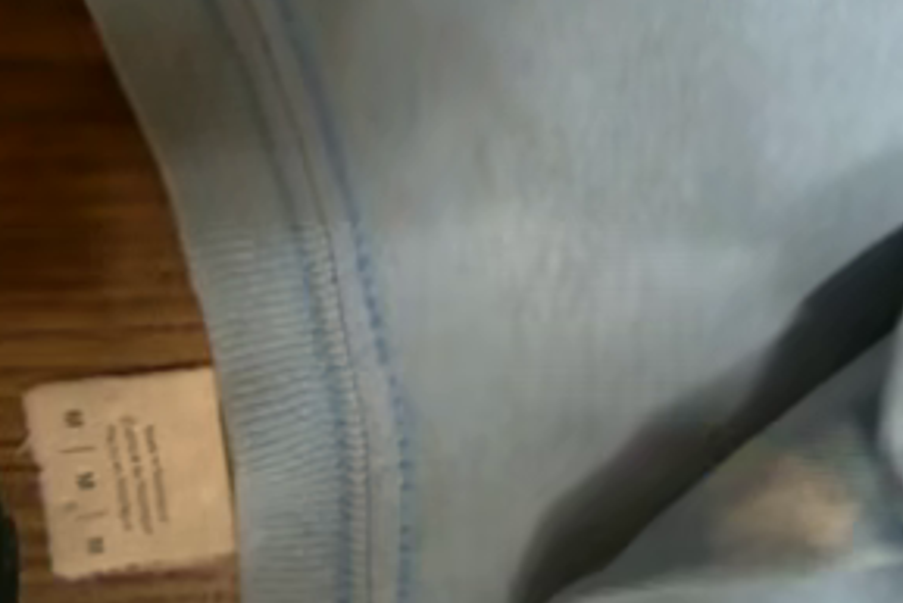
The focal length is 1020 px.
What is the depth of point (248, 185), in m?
0.120
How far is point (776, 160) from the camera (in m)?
0.129
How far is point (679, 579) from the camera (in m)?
0.130
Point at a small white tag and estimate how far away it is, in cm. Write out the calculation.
Position in the image: (123, 429)
Opposite edges: (41, 483), (224, 460)
Size in pixels = sqrt((224 - 41)^2 + (483 - 460)^2) = 184 px
Physical size ≈ 2.3 cm
Depth = focal length * physical size / size in pixels = 1020 * 2.3 / 184 = 12.8 cm
